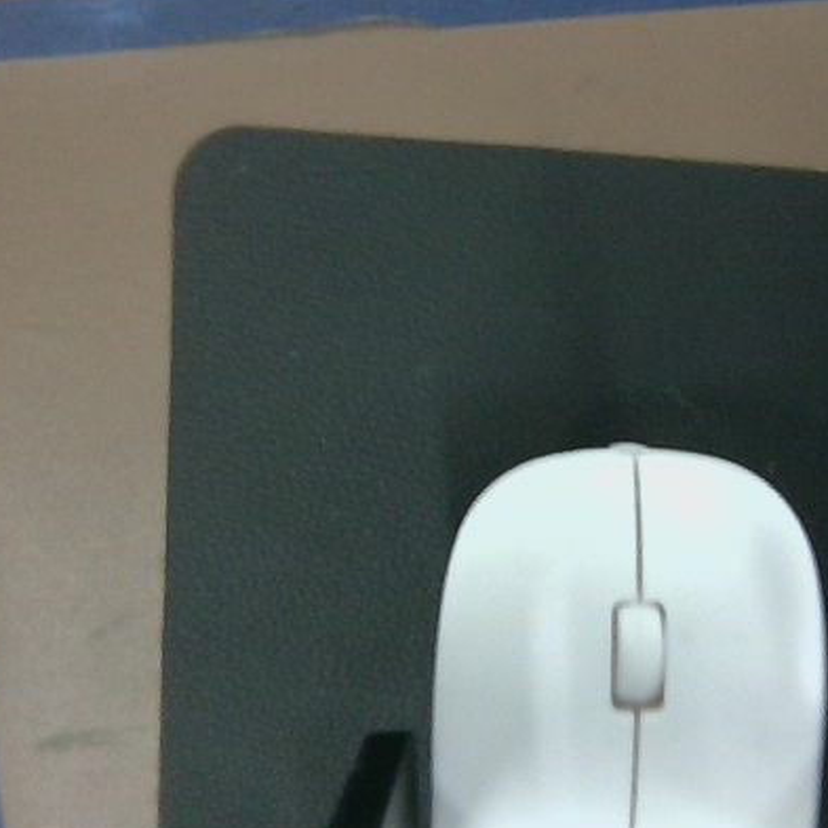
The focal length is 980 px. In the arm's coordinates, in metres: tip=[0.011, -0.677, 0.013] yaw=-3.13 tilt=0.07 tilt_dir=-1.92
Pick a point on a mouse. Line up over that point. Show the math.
Mouse: pixel (633, 660)
Where the gripper would land: (622, 772)
Gap right in the image ≈ 0.000 m
Gap up in the image ≈ 0.026 m
Image right, in the arm's axes = (cos(yaw), sin(yaw)) = (cos(-3.13), sin(-3.13)) = (-1.000, -0.012)
Image up, in the arm's axes = (-sin(yaw), cos(yaw)) = (0.012, -1.000)
Move = gap right * image right + gap up * image up = 0.000 * (-1.000, -0.012) + 0.026 * (0.012, -1.000) = (0.000, -0.026) m
New position = tip + move = (0.011, -0.677) + (0.000, -0.026) = (0.011, -0.703) m
Length of the move = sqrt(0.000^2 + (-0.026)^2) = 0.026 m
Lined up to begin with (within 0.02 m)? 0.026 >= 0.02, so no
